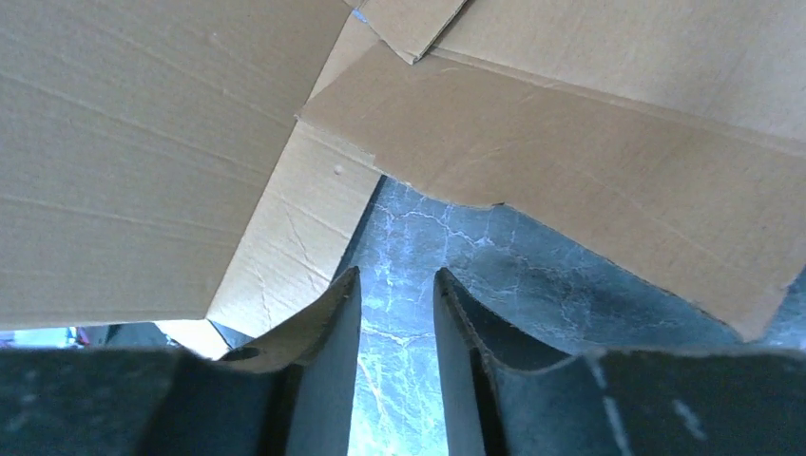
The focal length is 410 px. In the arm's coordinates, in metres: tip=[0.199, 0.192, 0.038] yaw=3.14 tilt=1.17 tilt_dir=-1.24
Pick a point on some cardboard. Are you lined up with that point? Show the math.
Cardboard: pixel (620, 125)
Going straight down, the gripper lands at: (441, 278)
Error right in the picture ≈ 0.072 m
Error up in the picture ≈ 0.048 m
Picture right, in the arm's axes = (cos(yaw), sin(yaw)) = (cos(3.14), sin(3.14)) = (-1.000, 0.002)
Picture up, in the arm's axes = (-sin(yaw), cos(yaw)) = (-0.002, -1.000)
Move = error right * picture right + error up * picture up = 0.072 * (-1.000, 0.002) + 0.048 * (-0.002, -1.000) = (-0.072, -0.048) m
Target = tip + move = (0.199, 0.192) + (-0.072, -0.048) = (0.127, 0.144) m
Distance to move = sqrt((-0.072)^2 + (-0.048)^2) = 0.087 m
Lined up (within 0.02 m)? 0.087 >= 0.02, so no
